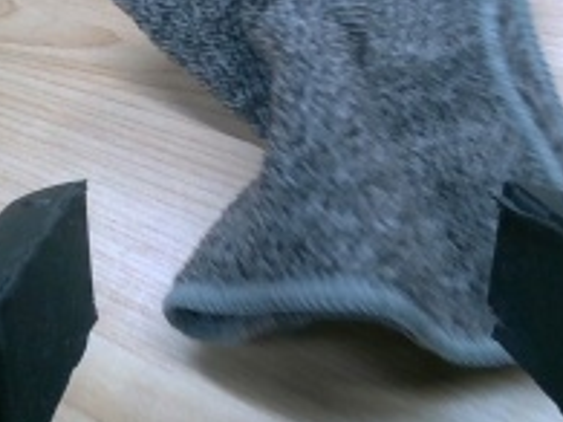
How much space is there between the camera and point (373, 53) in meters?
0.165

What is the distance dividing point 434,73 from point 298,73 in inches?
1.60

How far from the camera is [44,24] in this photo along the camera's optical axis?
229mm

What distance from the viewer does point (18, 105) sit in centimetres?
21.1

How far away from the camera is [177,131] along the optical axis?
0.198 m

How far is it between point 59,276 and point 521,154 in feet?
0.356

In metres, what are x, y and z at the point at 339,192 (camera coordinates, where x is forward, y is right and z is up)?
(0.136, 0.012, 0.004)

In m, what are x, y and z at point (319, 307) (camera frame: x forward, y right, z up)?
(0.130, 0.007, -0.020)

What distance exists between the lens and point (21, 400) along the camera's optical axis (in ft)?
0.237

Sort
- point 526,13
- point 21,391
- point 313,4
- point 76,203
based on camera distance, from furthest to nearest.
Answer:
point 526,13 → point 313,4 → point 76,203 → point 21,391

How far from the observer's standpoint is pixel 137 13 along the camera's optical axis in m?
0.186

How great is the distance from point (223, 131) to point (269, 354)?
0.237 ft

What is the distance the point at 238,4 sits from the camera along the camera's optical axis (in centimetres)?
17.3

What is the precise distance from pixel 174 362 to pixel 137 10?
0.104m

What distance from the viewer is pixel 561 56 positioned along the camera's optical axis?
0.199 m

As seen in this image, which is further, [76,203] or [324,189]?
[324,189]

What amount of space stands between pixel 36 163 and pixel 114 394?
0.082m

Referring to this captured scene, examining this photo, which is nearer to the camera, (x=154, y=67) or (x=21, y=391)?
(x=21, y=391)

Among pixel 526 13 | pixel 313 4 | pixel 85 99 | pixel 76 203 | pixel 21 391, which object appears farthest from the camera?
pixel 85 99

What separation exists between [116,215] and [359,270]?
0.277 ft

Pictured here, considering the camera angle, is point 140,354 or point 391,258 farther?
point 140,354

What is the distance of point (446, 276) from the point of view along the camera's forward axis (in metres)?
0.131

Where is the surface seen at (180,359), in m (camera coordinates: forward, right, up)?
(0.162, -0.026, -0.038)
